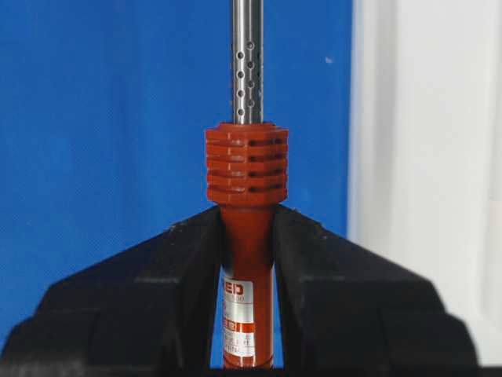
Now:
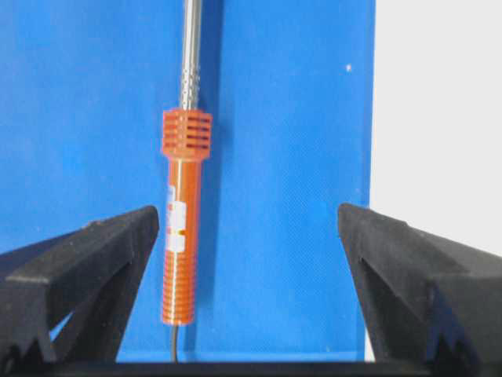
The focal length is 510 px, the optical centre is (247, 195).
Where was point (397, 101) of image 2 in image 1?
[368, 90]
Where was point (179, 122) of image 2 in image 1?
moved
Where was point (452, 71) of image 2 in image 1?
[420, 60]
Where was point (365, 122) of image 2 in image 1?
[339, 111]
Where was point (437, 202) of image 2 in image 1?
[404, 183]
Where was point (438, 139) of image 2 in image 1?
[406, 125]
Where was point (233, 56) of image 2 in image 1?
[212, 48]
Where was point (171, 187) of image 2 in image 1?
moved
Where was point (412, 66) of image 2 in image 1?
[382, 56]
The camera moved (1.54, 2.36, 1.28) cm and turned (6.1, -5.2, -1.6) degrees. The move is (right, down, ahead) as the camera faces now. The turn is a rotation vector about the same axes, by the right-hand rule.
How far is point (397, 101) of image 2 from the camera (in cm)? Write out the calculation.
In image 1: (368, 90)
Lens distortion: small
Without the rotation = (368, 90) rotated by (-6.1, 5.2, 1.6) degrees = (418, 148)
Shift in y = 148 - 101 = 47 px
Pixels from centre = 148 - 195 = -47 px
Depth = (focal length × move down - pixels from centre × move ahead) / shift = (510 × 2.36 - (-47) × 1.28) / 47 = (1203.6 - (-60.16)) / 47 = 1263.76 / 47 = 26.9 cm
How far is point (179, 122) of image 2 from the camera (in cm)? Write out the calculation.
In image 1: it moved, so can't triangulate
Depth by eye ≈ 24.8 cm
